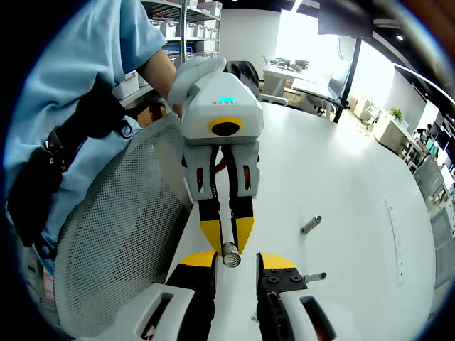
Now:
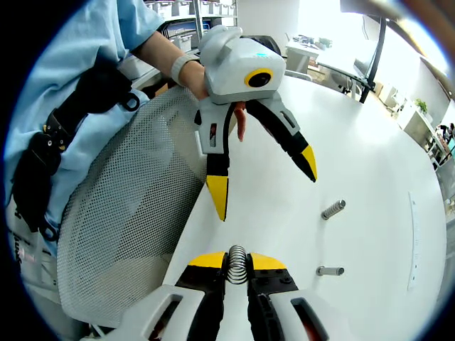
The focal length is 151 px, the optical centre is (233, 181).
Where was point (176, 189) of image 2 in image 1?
[166, 214]
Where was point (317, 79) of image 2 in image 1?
[293, 101]
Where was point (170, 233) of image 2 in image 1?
[162, 255]
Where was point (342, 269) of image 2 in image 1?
[324, 274]
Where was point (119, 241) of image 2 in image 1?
[116, 263]
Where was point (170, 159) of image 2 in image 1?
[160, 186]
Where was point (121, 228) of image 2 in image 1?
[117, 250]
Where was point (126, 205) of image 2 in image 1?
[121, 228]
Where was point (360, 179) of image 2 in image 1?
[335, 194]
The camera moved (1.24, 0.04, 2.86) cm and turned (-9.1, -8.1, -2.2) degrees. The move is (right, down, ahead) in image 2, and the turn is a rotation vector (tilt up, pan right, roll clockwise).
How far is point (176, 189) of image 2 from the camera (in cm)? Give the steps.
Match in image 1: (166, 214)
Lens distortion: too large to triangulate
Depth by eye ≈ 27.0 cm
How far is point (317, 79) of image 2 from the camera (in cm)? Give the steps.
Match in image 1: (293, 101)
Lens distortion: too large to triangulate
Depth by eye ≈ 215.8 cm
